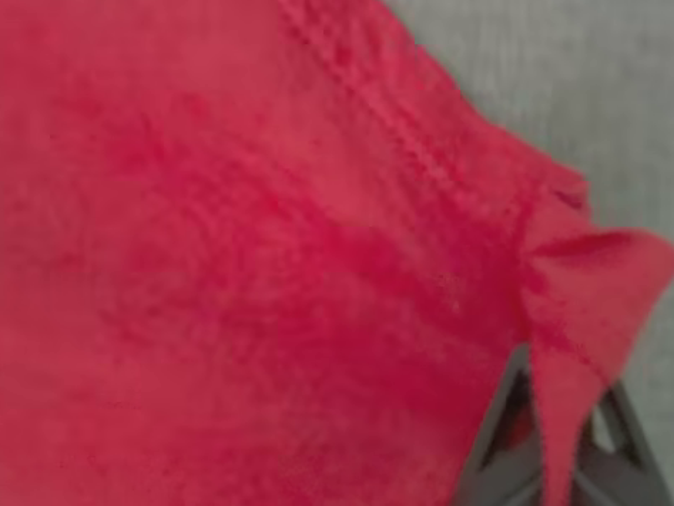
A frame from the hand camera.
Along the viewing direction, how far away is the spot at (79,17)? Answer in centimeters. Maybe 14.6 centimetres.
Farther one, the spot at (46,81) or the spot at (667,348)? The spot at (46,81) is further.
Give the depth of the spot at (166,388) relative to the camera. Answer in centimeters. Its depth is about 14.5 centimetres.
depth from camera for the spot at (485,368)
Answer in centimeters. Roughly 12.4 centimetres from the viewpoint.
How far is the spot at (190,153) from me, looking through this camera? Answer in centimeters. It's roughly 14.1 centimetres from the lens.
